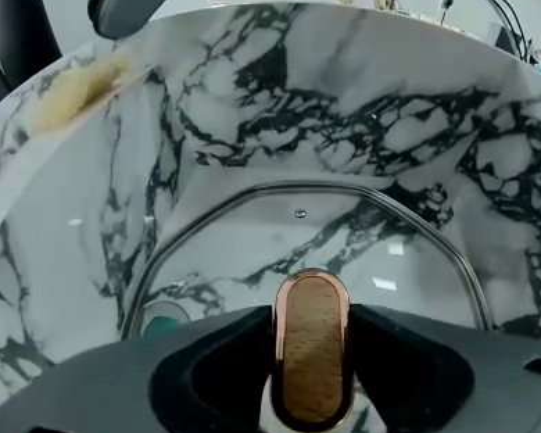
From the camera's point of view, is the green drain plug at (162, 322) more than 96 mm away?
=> Yes.
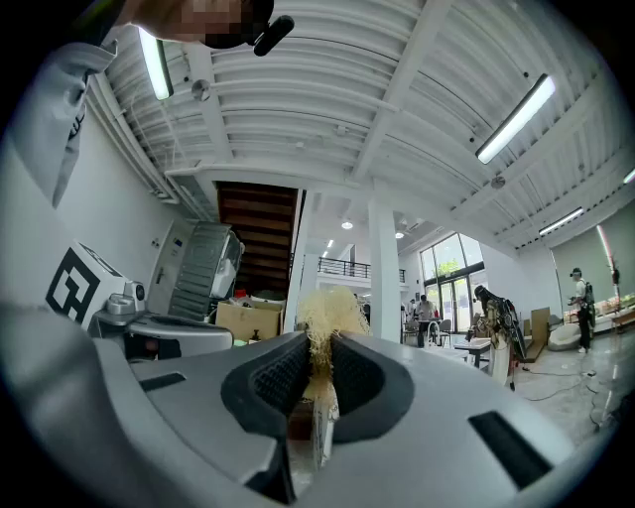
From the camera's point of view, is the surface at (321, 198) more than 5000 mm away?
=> No.
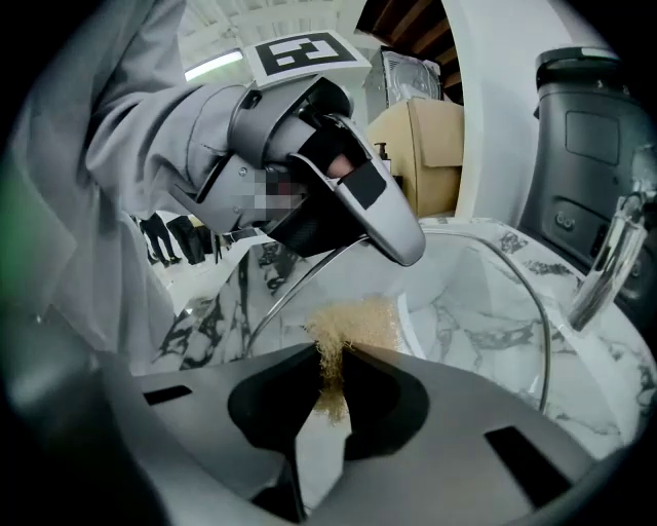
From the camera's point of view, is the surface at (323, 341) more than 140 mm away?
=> No.
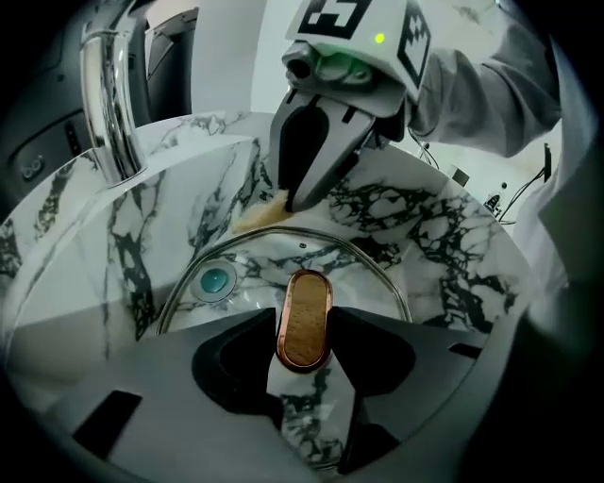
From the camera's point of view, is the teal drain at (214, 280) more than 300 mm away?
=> No.
